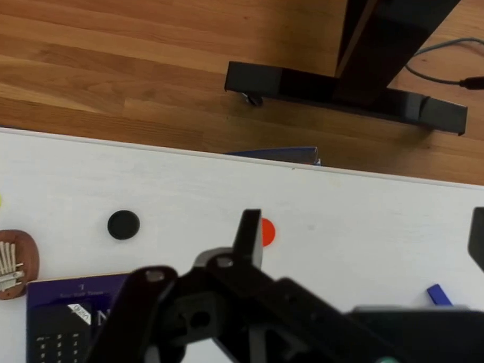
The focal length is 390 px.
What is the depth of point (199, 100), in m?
1.110
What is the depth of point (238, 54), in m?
1.135
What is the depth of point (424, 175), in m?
1.105
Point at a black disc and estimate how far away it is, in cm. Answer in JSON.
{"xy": [124, 221], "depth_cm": 41.8}
